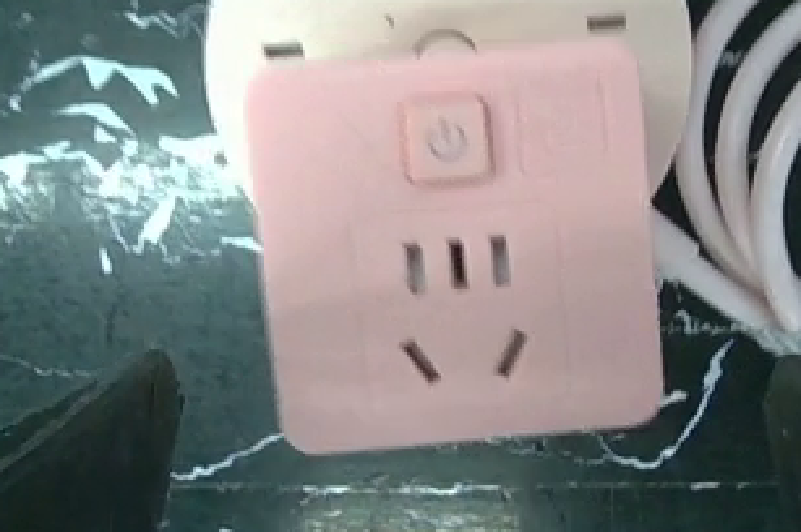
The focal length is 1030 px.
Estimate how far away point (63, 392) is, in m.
0.255
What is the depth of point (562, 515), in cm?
25.8
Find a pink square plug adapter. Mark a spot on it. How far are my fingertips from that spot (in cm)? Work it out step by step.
Where the fingertips would meet: at (470, 371), depth: about 14.9 cm
Pink square plug adapter: at (452, 202), depth: about 15.2 cm
Ahead = object depth - fingertip depth = 15.2 - 14.9 = 0.3 cm
Right of the fingertips: about -0.3 cm
Down from the fingertips: about -2.5 cm
Straight-line distance = sqrt(ahead^2 + right^2 + down^2) = sqrt(0.3^2 + (-0.3)^2 + (-2.5)^2) = 2.5 cm
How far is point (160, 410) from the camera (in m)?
0.140
